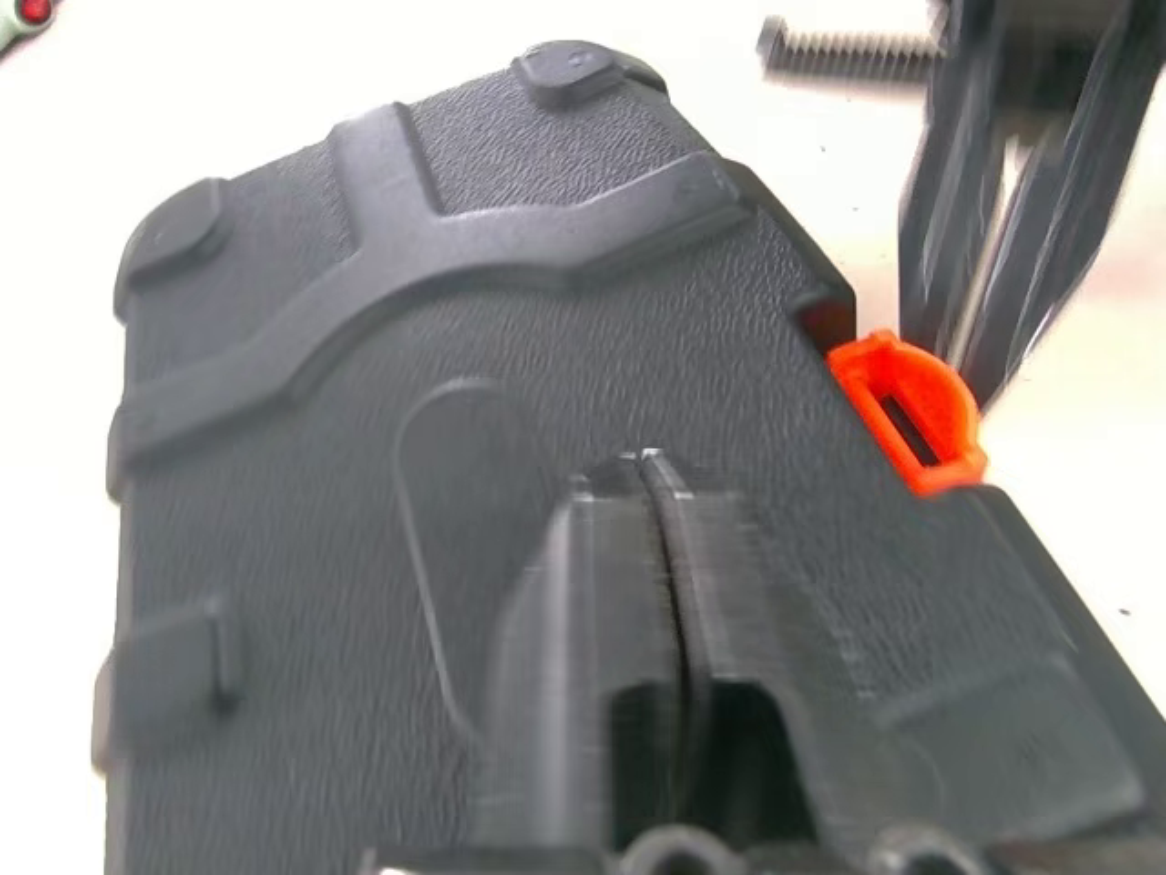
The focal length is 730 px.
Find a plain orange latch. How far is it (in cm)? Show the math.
Position in the image: (913, 401)
Edges: (871, 338), (968, 483)
Size in pixels = sqrt((968 - 871)^2 + (483 - 338)^2) = 174 px
True size: about 2.9 cm
Depth = focal length * true size / size in pixels = 730 * 2.9 / 174 = 12.2 cm
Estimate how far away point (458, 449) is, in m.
0.13
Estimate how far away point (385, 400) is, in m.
0.14
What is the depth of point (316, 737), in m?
0.11
